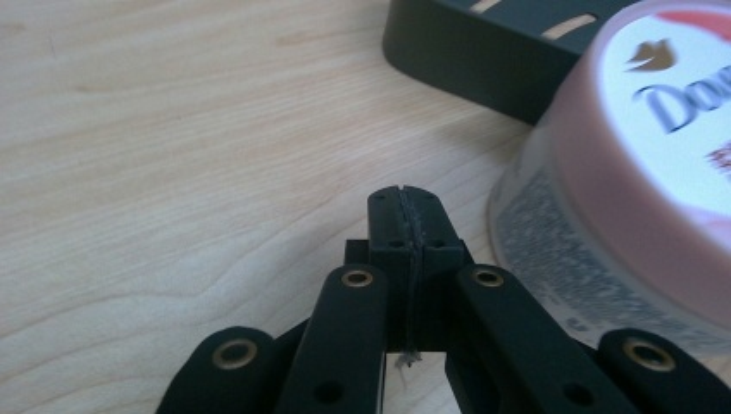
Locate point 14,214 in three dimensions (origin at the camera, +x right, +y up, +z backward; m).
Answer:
(-0.125, -0.003, -0.133)

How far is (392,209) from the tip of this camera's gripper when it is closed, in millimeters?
16

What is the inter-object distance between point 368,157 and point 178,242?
0.08 m

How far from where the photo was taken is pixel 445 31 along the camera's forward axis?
6.14 inches

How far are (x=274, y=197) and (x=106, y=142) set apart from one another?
0.242 feet

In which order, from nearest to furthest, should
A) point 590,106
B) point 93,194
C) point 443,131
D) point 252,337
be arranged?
point 252,337 → point 590,106 → point 93,194 → point 443,131

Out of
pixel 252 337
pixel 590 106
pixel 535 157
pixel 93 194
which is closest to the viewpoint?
pixel 252 337

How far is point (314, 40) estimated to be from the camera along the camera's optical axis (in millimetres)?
189

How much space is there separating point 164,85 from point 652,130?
0.18m

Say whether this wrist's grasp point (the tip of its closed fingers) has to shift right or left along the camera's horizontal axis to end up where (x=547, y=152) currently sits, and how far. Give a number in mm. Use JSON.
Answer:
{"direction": "right", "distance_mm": 42}

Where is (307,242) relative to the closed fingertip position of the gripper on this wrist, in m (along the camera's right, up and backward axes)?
(-0.031, -0.005, -0.024)

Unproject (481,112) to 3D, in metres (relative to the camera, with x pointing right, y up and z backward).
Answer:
(0.055, 0.044, -0.176)

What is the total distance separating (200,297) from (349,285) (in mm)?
75

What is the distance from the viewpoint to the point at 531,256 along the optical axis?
0.12 metres

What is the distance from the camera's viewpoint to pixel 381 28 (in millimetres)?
198

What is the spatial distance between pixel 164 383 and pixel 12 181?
0.10m

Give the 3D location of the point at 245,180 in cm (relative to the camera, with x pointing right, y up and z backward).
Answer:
(-4.7, 1.1, -14.7)

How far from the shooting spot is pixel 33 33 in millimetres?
175

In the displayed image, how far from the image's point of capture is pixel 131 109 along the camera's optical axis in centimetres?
15.9

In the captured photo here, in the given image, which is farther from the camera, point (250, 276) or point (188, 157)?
point (188, 157)

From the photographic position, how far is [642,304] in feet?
0.31

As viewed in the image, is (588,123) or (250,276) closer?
(588,123)

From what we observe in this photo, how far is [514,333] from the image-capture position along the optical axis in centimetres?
5.9

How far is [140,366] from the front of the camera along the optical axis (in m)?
0.11

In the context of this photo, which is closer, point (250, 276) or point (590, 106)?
point (590, 106)

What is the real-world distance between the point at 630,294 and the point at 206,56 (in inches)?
7.52

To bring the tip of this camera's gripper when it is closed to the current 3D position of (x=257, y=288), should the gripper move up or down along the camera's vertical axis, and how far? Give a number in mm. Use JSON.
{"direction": "down", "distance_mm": 20}
